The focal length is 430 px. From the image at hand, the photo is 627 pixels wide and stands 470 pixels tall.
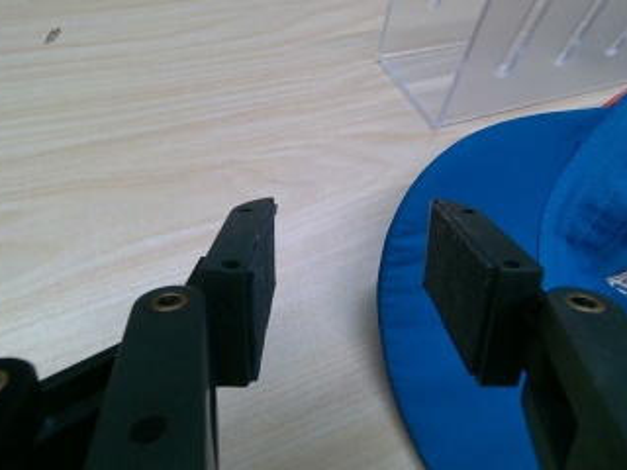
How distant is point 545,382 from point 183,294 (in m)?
0.065

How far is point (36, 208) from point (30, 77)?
0.287 ft

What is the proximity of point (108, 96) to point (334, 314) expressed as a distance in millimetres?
157

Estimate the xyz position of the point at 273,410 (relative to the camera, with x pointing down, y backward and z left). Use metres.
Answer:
(0.057, -0.138, 0.013)

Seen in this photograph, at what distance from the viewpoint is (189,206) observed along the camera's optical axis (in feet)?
0.593

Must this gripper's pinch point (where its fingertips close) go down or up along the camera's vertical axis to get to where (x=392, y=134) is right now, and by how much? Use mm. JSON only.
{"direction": "up", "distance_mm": 47}

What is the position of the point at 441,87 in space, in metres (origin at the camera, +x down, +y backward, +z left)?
(-0.085, -0.241, -0.073)

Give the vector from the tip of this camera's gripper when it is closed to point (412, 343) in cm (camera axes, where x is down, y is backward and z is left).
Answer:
(4.2, -3.6, -2.6)

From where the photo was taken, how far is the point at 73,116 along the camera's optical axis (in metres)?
0.204

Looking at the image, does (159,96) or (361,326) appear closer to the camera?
(361,326)

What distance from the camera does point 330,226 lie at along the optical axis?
18.2 centimetres

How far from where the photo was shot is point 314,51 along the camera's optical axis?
252 millimetres

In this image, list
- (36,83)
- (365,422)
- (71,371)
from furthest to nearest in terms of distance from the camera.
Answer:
(36,83)
(365,422)
(71,371)

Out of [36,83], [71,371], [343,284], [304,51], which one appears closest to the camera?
[71,371]

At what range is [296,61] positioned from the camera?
245mm

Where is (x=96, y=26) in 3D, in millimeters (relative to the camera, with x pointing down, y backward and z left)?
(-120, -246, 124)

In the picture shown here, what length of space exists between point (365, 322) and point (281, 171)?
0.080 meters

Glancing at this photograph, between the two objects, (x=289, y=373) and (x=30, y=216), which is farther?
(x=30, y=216)

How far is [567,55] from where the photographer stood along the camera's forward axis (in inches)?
8.33

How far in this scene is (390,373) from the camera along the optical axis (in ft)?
0.474

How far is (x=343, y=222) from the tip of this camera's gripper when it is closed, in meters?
0.076

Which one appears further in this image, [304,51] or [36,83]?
[304,51]

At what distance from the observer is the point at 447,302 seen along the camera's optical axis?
9.6 cm

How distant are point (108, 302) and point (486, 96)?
0.196 m

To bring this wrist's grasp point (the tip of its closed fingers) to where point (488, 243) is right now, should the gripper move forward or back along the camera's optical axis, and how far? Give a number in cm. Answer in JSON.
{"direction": "back", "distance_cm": 2.3}

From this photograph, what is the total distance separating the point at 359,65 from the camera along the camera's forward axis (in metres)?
0.249

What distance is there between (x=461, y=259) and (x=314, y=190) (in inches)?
4.34
